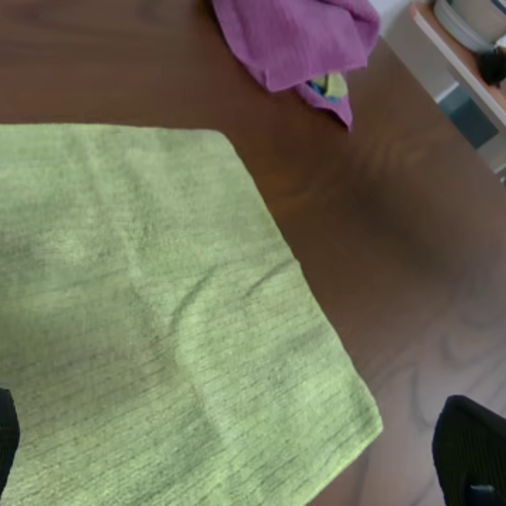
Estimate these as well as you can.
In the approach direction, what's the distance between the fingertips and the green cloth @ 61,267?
around 17.5 centimeters

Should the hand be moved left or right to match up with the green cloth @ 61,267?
left

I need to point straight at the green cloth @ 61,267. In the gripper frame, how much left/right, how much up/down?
left 9.8 centimeters, down 5.8 centimeters

